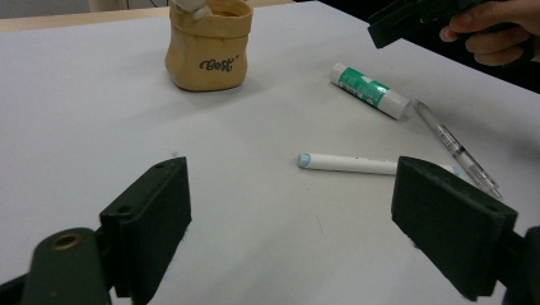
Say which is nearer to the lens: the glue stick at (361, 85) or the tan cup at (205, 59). Should be the tan cup.
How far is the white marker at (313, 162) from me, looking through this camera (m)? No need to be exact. Roughly 0.22 metres from the viewpoint.
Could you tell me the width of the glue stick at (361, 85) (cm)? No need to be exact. Just about 2 centimetres.
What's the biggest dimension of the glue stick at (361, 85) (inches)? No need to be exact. Looks like 4 inches.
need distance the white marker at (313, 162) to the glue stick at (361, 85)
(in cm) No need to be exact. It comes to 14 centimetres.
